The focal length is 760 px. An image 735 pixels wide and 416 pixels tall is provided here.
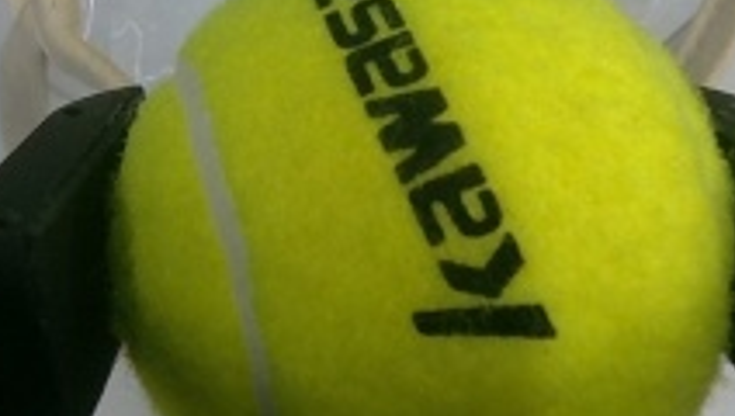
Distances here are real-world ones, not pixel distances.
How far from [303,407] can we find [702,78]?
11.1cm

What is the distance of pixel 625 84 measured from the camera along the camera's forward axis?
0.073 m

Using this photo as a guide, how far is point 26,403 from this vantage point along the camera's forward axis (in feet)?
0.252

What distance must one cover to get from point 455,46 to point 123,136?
0.141 ft

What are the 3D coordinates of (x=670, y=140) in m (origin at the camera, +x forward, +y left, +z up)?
(0.073, -0.029, 0.007)

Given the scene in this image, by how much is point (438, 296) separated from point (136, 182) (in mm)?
35

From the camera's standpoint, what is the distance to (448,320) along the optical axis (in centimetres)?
6.2

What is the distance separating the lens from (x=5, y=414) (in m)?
0.077

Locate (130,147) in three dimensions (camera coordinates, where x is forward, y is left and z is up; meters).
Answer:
(0.082, 0.026, 0.007)

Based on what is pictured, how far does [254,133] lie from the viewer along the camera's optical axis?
0.234 ft

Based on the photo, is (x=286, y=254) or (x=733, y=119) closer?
(x=286, y=254)

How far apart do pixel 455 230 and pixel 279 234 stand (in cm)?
1.5

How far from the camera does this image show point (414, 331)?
0.063 meters

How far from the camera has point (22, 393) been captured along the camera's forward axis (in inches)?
2.99

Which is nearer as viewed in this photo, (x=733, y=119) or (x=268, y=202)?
(x=268, y=202)

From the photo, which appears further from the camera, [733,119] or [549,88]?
[733,119]

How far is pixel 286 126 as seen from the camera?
7.1 centimetres

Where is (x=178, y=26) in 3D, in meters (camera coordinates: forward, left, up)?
(0.322, 0.082, 0.080)

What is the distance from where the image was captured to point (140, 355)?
0.080 meters

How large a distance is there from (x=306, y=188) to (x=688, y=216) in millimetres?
35

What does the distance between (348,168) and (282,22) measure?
0.021m
